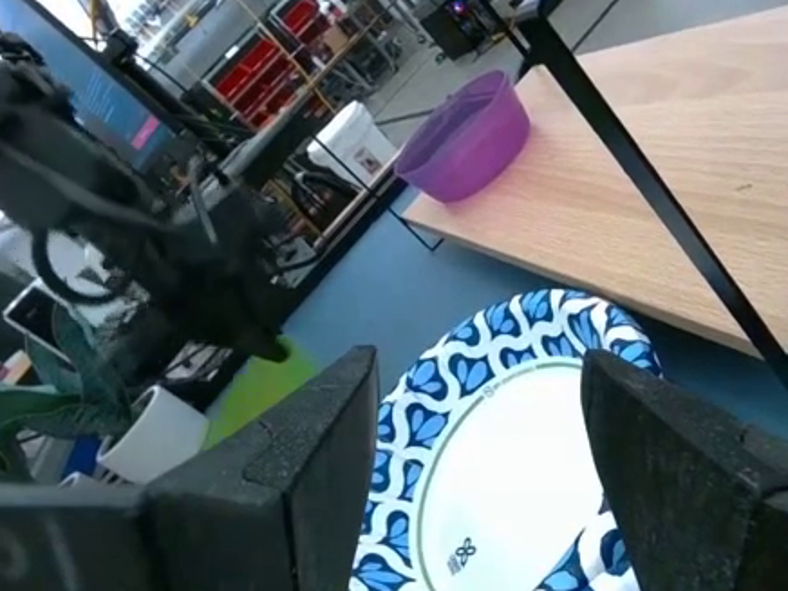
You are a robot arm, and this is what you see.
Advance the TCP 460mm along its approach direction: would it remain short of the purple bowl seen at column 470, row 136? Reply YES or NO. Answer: NO.
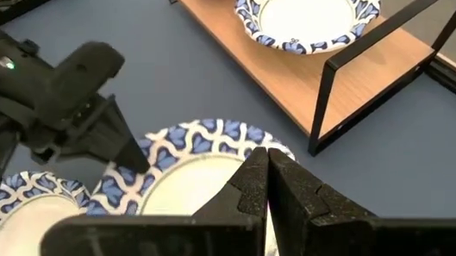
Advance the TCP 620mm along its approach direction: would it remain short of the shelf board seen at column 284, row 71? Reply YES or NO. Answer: NO.
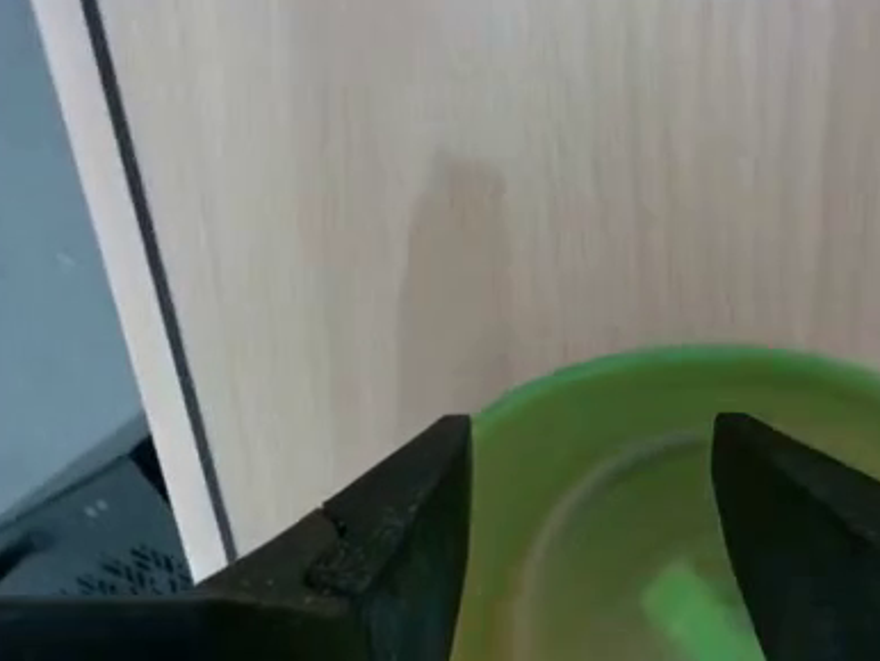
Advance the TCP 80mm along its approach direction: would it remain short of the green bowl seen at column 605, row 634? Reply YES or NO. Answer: NO.
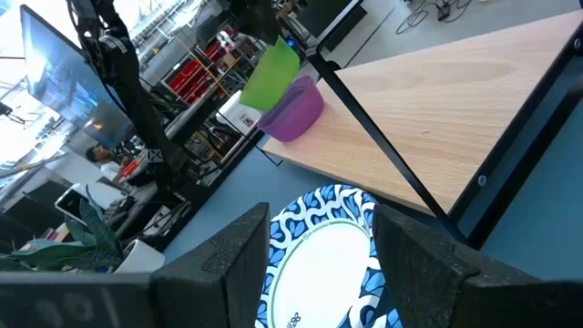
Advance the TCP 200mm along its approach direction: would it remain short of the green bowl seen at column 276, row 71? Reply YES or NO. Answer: YES.
